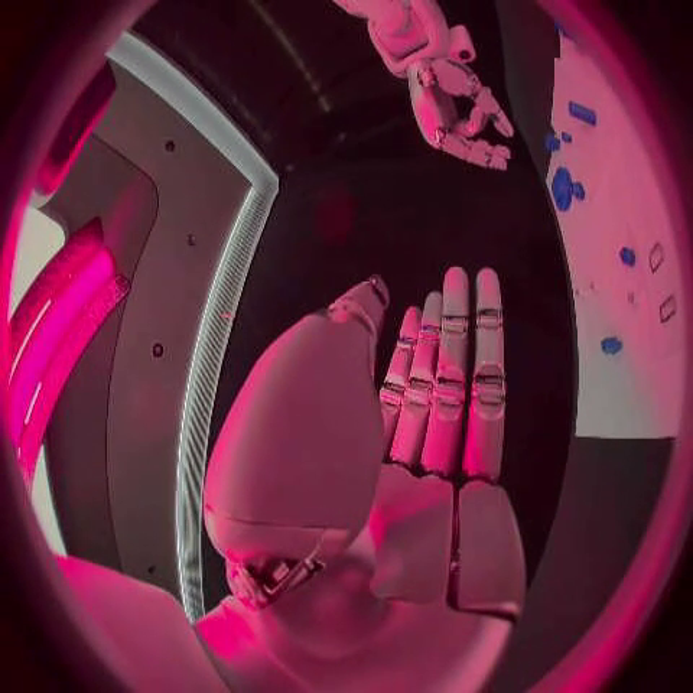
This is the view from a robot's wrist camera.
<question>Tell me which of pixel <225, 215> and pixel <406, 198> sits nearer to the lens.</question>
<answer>Pixel <406, 198> is closer to the camera.</answer>
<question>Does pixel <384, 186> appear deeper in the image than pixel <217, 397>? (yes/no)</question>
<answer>No.</answer>
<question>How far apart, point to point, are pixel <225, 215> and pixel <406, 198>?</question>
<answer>Approximately 1.396 m.</answer>
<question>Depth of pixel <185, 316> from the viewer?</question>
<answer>Depth: 1.052 m.</answer>
